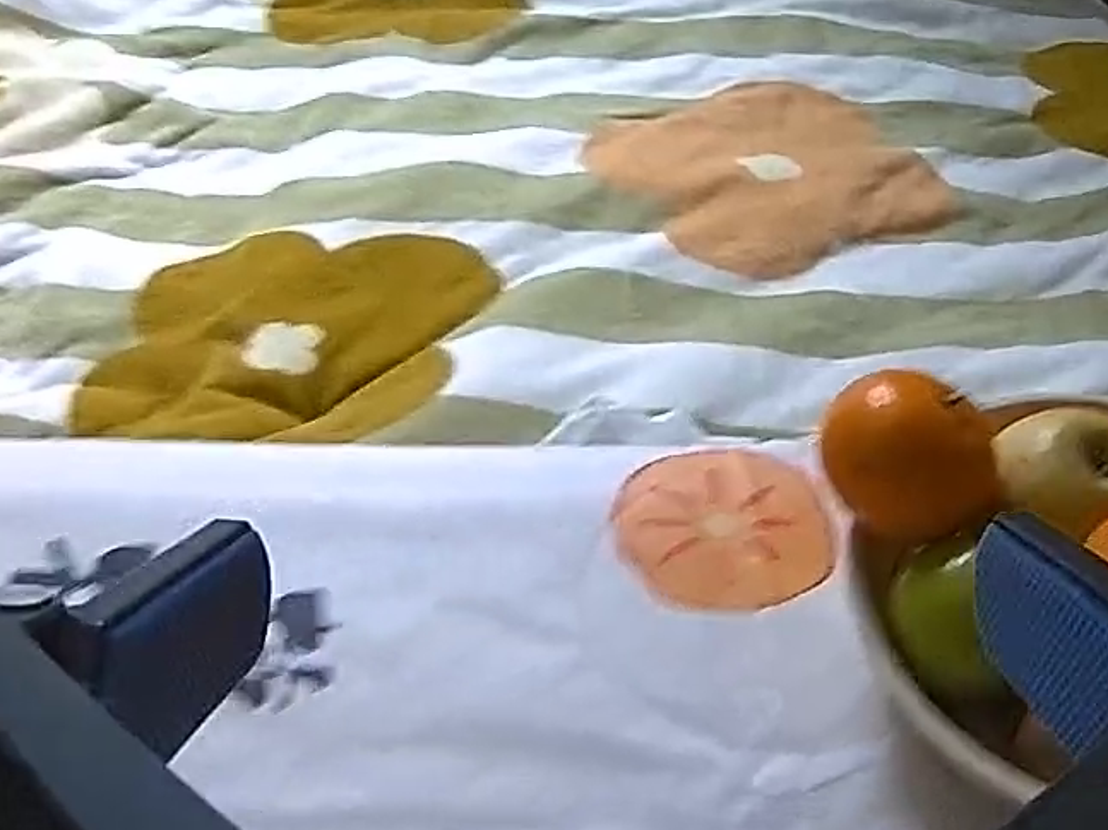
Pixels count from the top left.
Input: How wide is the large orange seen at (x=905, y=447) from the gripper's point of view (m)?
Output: About 0.056 metres across.
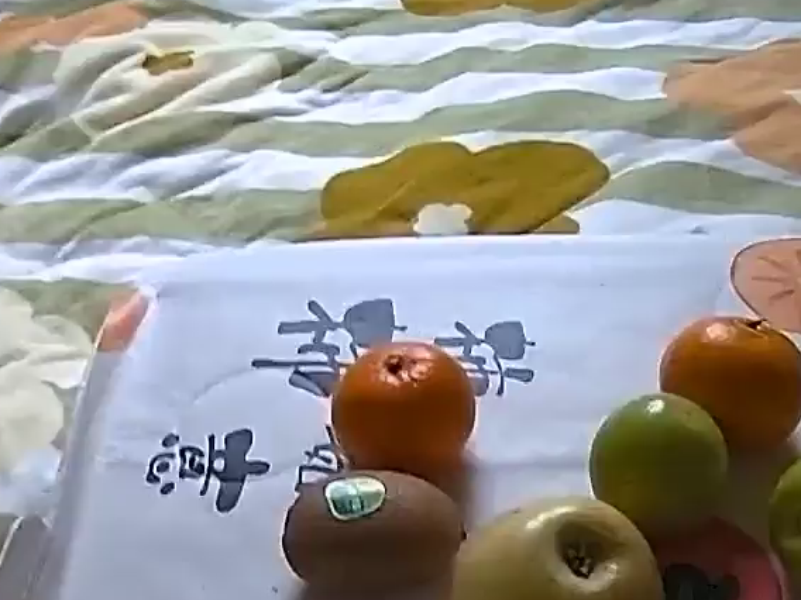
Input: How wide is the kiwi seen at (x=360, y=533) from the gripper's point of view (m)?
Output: About 0.043 metres across.
